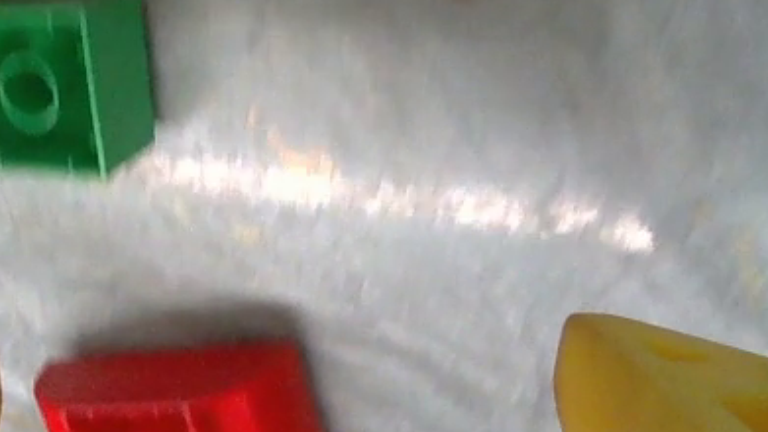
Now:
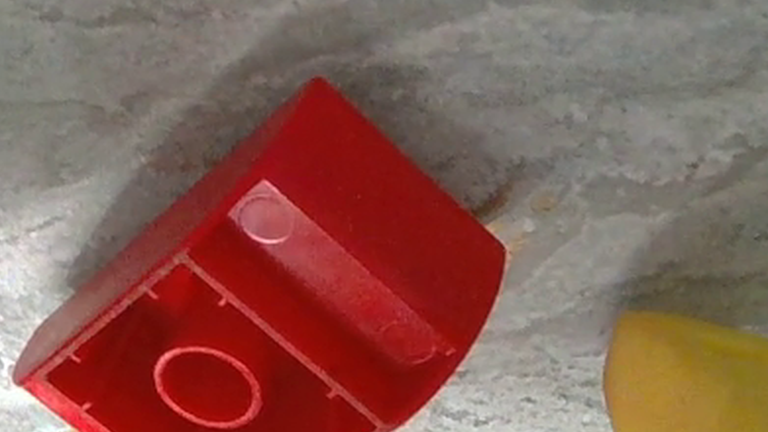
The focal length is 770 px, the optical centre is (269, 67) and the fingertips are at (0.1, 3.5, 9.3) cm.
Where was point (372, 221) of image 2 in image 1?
out of view
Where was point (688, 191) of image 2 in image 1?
out of view
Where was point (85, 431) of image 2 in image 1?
out of view
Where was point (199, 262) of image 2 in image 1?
[190, 415]
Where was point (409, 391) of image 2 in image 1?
out of view
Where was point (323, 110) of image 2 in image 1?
[285, 363]
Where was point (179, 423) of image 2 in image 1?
out of view
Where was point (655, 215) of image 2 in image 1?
out of view
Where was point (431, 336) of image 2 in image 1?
out of view
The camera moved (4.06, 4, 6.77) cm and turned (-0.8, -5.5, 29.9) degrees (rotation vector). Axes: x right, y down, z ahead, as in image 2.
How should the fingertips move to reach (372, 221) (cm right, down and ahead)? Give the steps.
In image 1: out of view, so can't triangulate
Depth ≈ 8.3 cm
Right of the camera = (x - centre x) · depth / focal length = (372 - 269) · 8.3 / 770 = 1.1 cm
Down from the camera = (y - centre y) · depth / focal length = (221 - 67) · 8.3 / 770 = 1.7 cm
Offset = (right, down, depth) - fingertips = (1.1, 1.7, 8.3) - (0.1, 3.5, 9.3) = (1.0, -1.8, -1.0) cm
Between the fingers? no
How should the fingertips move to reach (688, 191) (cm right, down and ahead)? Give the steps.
In image 1: out of view, so can't triangulate
Depth ≈ 8.8 cm
Right of the camera = (x - centre x) · depth / focal length = (688 - 269) · 8.8 / 770 = 4.8 cm
Down from the camera = (y - centre y) · depth / focal length = (191 - 67) · 8.8 / 770 = 1.4 cm
Offset = (right, down, depth) - fingertips = (4.8, 1.4, 8.8) - (0.1, 3.5, 9.3) = (4.7, -2.1, -0.5) cm
Between the fingers? no
